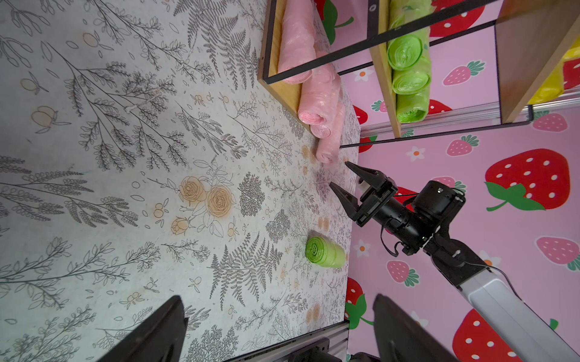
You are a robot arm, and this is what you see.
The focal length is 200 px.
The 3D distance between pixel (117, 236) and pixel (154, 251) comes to 3 centimeters.
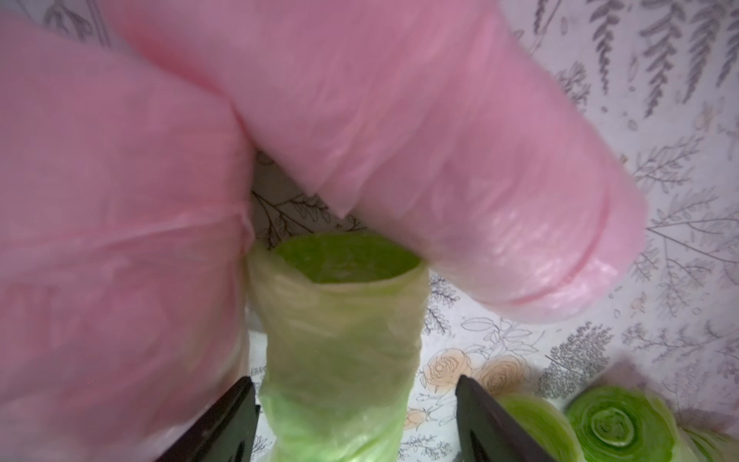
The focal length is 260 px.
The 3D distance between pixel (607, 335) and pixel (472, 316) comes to 11 centimeters.
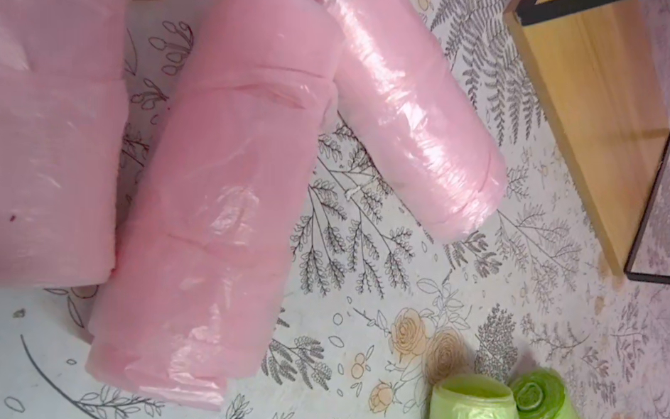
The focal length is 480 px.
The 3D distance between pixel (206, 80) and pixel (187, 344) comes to 8 centimeters.
